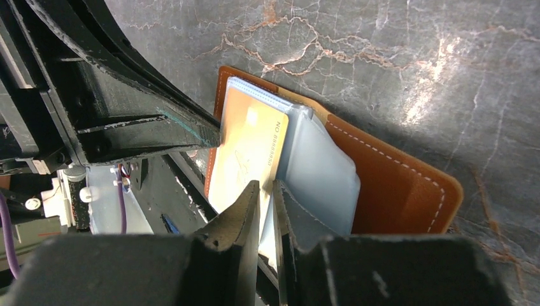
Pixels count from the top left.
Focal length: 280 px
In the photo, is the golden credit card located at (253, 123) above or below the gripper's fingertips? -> Above
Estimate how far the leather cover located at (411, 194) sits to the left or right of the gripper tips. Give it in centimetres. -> Right by 5.5 centimetres
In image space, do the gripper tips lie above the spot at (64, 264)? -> Yes
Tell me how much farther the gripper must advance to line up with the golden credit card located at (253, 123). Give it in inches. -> 1.2 inches
